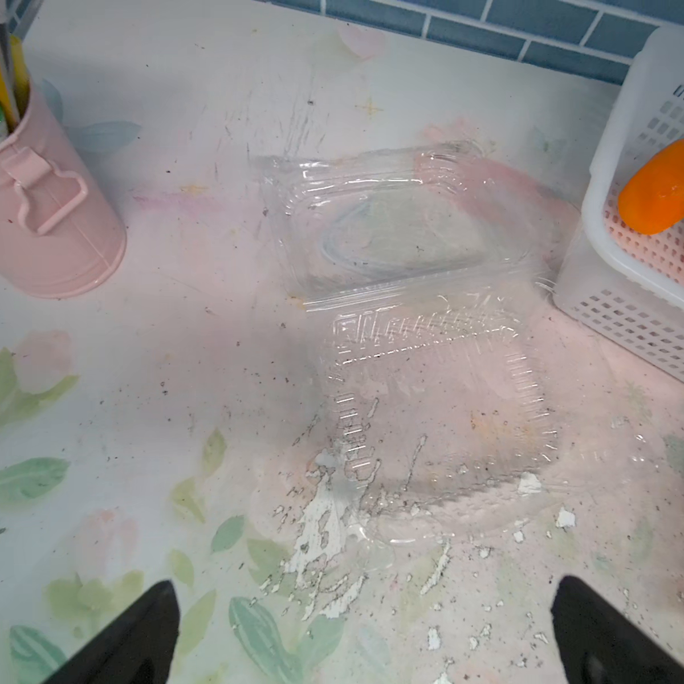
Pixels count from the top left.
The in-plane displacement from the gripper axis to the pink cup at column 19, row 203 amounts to 19.9 centimeters left and 6.7 centimeters up.
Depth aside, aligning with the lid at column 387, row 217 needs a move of 2.0 centimeters right and 4.1 centimeters up.
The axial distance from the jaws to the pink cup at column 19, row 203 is 17.4 centimeters.
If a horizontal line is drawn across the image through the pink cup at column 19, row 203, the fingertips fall below it.
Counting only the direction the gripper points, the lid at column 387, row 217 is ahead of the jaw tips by 31.6 centimeters.
